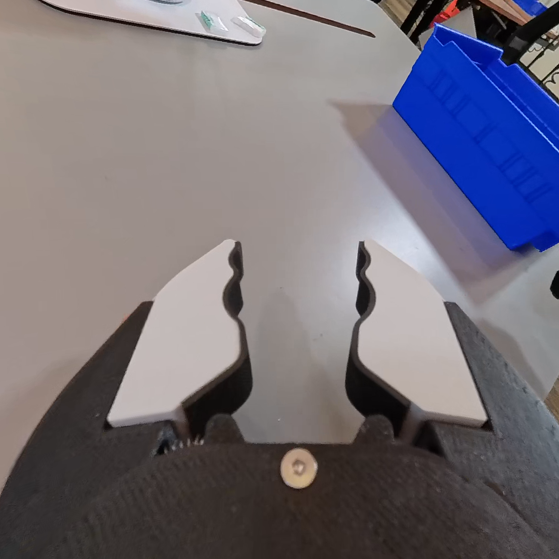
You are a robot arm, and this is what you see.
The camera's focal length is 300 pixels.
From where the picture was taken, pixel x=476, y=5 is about 2.190 meters away.
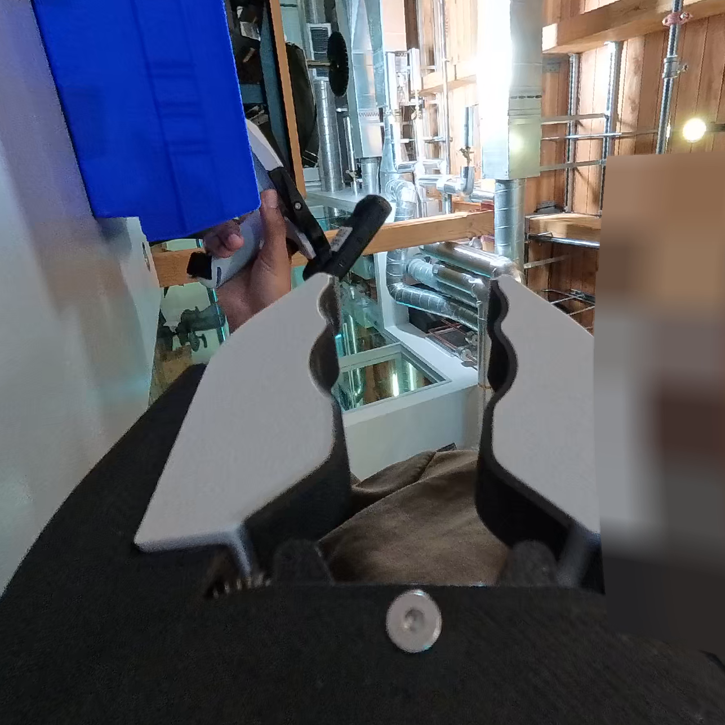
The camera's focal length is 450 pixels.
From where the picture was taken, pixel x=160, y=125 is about 0.297 meters away.
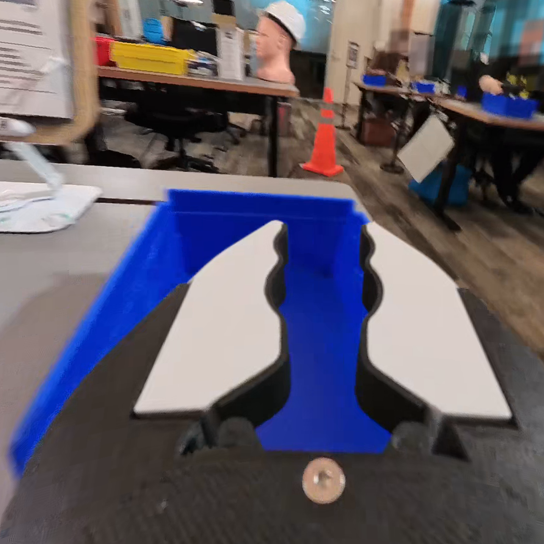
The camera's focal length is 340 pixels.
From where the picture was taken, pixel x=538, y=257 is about 1.932 meters away.
